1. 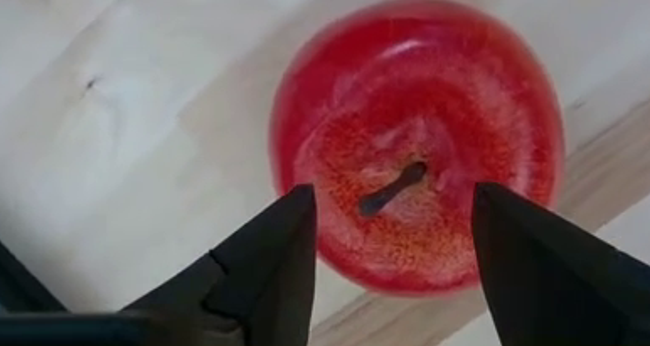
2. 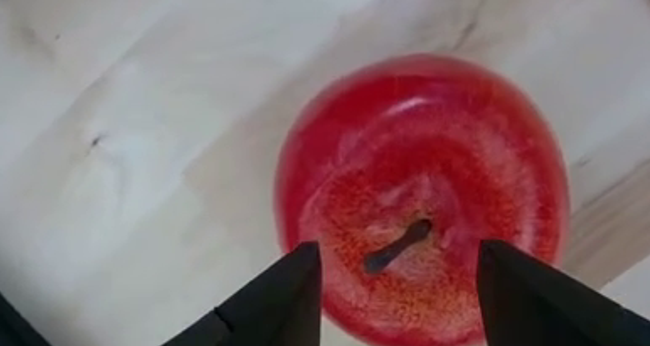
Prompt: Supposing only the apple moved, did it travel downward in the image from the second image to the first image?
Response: No

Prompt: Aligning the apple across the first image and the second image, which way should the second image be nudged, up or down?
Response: Up

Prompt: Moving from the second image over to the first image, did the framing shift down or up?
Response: Down

